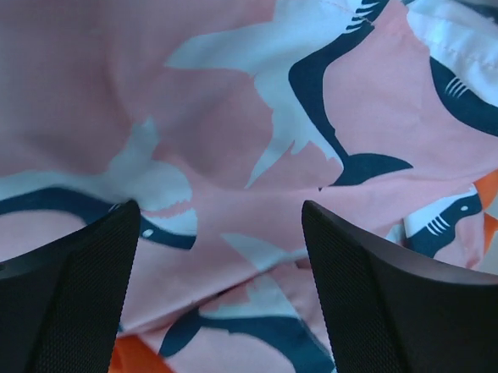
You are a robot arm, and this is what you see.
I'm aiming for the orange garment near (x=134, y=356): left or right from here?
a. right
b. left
b. left
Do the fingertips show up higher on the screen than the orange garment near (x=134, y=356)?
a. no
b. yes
b. yes
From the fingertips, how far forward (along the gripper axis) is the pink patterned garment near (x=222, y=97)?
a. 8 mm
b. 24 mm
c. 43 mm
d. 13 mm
b. 24 mm
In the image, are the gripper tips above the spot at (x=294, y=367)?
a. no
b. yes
b. yes
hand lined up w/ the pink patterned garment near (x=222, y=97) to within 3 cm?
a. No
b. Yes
a. No
